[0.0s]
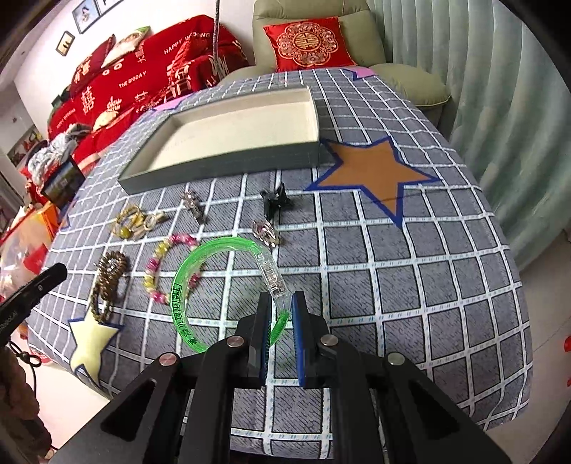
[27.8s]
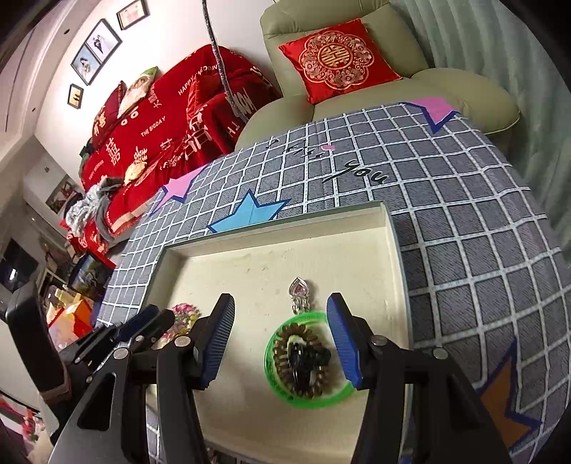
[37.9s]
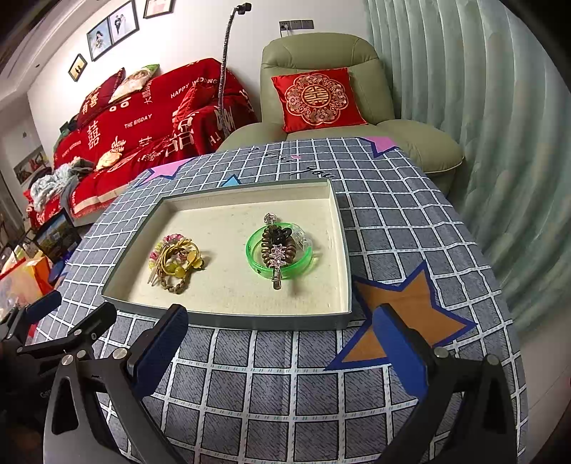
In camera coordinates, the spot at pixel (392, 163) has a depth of 39.4 centimetres.
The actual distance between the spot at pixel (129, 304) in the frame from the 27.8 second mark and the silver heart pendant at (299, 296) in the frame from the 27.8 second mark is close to 32.8 centimetres.
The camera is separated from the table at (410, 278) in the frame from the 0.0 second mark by 15.4 centimetres.
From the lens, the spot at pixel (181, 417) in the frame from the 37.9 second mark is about 13.8 centimetres away.
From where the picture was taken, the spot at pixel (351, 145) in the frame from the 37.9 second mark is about 48.1 centimetres away.
